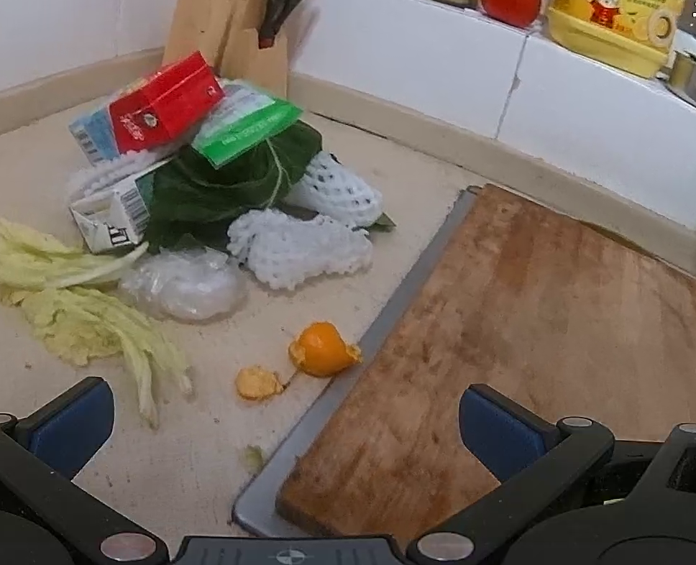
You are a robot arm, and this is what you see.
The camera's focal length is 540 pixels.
distance the red carton at (166, 106) and the spot at (323, 182)
(Unit: metres) Tell me briefly.
Just about 0.121 metres.
How far away from the viewer does the white carton at (112, 217) sit, in metres? Tell me briefly.
I'd say 0.321 metres.
How far from the camera would you say the green packet at (249, 127) is, in metres? Tell me briefly.
About 0.335 metres.
distance camera the spot at (323, 182)
(Unit: metres) Tell me briefly.
Its depth is about 0.373 metres.
